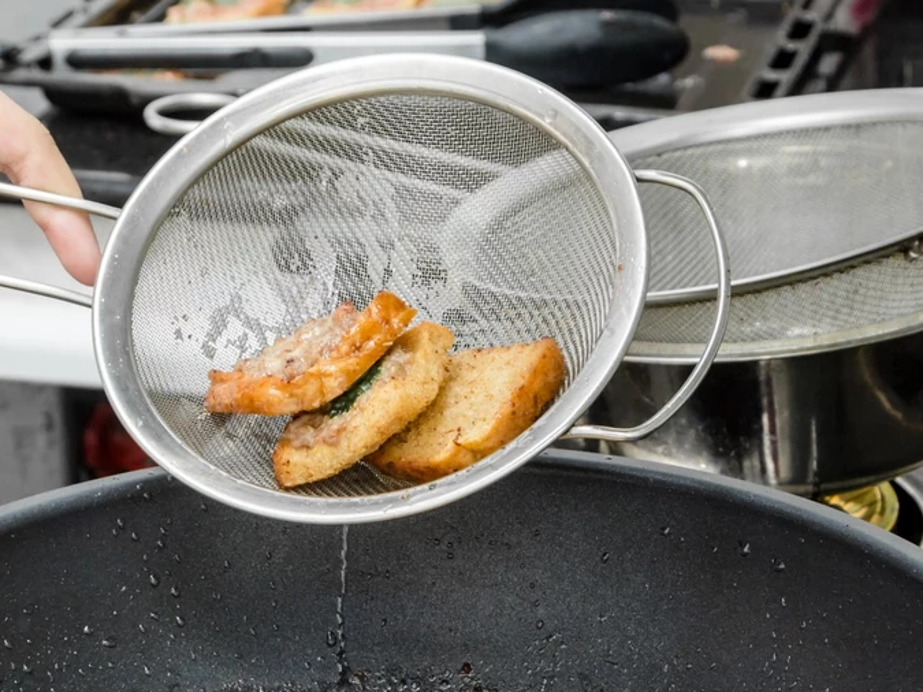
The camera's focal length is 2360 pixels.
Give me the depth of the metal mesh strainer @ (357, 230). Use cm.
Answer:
84.1
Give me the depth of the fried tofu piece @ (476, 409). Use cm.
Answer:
77.6
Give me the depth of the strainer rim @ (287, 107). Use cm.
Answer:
78.4
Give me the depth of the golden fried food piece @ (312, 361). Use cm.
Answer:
78.4
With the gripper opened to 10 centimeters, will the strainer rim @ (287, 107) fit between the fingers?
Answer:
nope
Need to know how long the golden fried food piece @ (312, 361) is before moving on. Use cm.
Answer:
7.5
